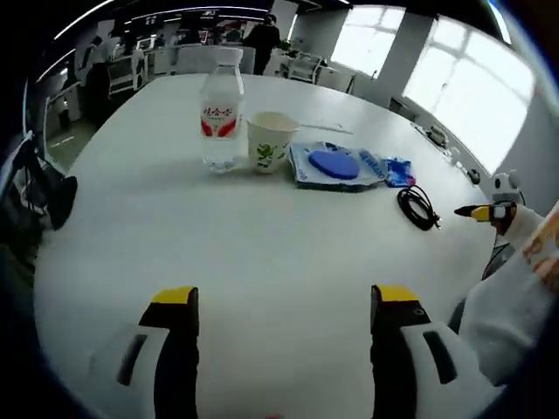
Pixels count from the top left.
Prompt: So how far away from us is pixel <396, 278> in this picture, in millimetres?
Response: Around 214 mm.

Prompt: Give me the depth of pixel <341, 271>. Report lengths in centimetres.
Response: 20.6 cm, roughly.

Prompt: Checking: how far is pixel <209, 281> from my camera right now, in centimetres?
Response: It's about 16.4 cm away.

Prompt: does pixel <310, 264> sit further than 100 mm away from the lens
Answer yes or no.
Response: Yes.

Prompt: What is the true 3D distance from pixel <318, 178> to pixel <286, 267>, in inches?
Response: About 6.2 in, straight-line.

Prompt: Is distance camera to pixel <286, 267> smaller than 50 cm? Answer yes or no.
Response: Yes.

